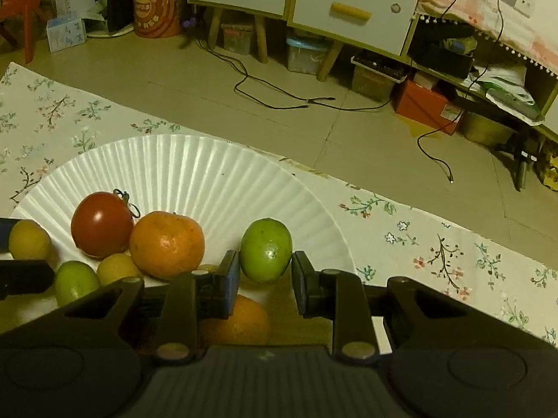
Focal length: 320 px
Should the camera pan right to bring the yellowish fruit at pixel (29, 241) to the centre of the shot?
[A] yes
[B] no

[B] no

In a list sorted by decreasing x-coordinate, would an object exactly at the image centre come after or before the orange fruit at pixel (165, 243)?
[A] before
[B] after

[A] before

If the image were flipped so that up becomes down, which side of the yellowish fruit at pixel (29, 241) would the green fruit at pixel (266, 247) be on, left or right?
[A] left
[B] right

[B] right

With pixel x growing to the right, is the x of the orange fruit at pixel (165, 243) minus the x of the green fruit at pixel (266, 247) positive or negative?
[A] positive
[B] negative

[B] negative

